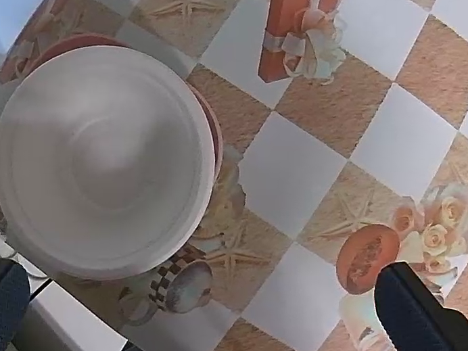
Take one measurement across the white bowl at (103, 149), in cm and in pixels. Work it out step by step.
Physical size: about 13.5 cm
Edge pixels: (103, 46), (103, 279)
Apparent size = 279 - 46 = 233 px
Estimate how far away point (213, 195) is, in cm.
28.5
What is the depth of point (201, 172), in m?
0.222
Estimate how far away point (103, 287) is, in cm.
28.7
